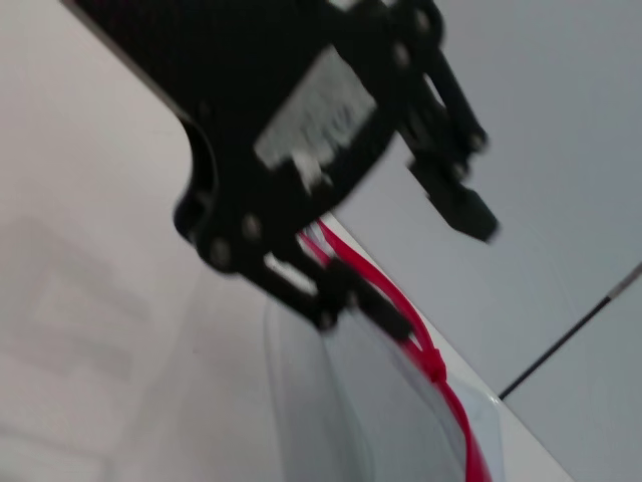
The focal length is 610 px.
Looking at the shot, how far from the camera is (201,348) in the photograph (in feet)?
1.167

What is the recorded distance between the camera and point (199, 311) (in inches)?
14.81

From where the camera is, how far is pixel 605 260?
400mm

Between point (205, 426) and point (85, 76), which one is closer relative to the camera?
point (205, 426)

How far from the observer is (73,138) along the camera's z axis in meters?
0.435

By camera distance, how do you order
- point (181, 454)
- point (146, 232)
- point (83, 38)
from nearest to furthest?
point (181, 454) < point (146, 232) < point (83, 38)

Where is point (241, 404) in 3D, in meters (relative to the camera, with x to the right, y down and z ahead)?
(-0.048, 0.091, 0.342)

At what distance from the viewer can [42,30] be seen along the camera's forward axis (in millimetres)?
517

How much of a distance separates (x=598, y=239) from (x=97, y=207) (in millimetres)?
326

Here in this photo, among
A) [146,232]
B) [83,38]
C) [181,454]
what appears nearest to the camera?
[181,454]

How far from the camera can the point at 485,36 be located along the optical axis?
0.418 meters

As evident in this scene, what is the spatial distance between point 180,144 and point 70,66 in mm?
109

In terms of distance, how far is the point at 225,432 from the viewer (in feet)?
1.061

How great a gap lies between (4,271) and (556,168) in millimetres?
339

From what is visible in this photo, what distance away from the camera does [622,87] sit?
1.217 feet

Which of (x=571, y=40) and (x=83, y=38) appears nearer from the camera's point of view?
(x=571, y=40)

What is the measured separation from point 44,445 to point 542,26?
1.212 feet

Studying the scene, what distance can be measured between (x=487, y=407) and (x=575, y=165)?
0.184 metres

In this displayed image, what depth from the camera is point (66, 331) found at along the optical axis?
320 mm

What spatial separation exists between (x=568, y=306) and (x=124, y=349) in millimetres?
290

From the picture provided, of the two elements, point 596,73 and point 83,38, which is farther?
point 83,38

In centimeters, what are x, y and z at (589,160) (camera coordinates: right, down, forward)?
(16.7, -5.3, 39.1)

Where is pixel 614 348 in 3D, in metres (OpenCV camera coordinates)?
(0.189, 0.070, 0.406)
